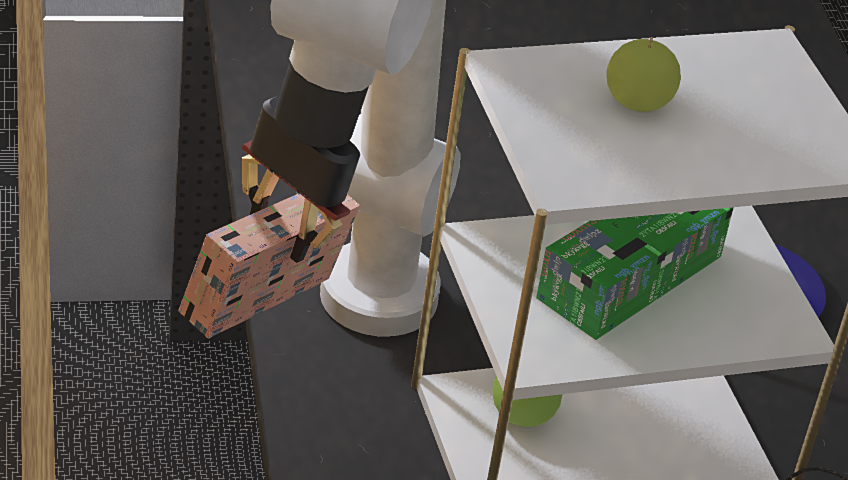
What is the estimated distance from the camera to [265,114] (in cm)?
189.8

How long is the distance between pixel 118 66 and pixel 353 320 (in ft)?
3.35

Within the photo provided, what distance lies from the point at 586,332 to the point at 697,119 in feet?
0.75

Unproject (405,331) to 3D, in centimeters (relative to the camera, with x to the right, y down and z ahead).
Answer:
(-2.0, 9.8, 231.0)

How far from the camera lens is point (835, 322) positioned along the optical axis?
241.0 centimetres

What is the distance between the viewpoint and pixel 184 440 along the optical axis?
10.714 ft

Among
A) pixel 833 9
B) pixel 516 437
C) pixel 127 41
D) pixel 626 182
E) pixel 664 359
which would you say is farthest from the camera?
pixel 833 9

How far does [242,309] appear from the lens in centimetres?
195.5

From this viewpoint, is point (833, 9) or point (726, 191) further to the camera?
point (833, 9)

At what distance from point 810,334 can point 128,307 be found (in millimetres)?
1662

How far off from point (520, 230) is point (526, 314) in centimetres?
25.0

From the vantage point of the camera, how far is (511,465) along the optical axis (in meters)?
2.16

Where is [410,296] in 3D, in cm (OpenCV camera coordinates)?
(-1.5, 6.1, 231.3)

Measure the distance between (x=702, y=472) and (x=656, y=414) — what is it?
3.51 inches

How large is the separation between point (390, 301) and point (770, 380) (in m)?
0.42

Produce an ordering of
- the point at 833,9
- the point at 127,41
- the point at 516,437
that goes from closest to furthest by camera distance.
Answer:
the point at 516,437 → the point at 127,41 → the point at 833,9

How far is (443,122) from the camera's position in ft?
8.59

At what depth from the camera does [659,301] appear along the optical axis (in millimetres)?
2062

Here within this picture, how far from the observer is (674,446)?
2210 mm

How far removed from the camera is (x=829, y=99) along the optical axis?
1.99 m

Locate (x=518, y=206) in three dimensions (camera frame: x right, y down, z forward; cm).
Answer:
(11.0, -3.9, 250.8)

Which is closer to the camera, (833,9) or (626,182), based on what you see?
(626,182)

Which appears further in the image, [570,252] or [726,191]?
[570,252]
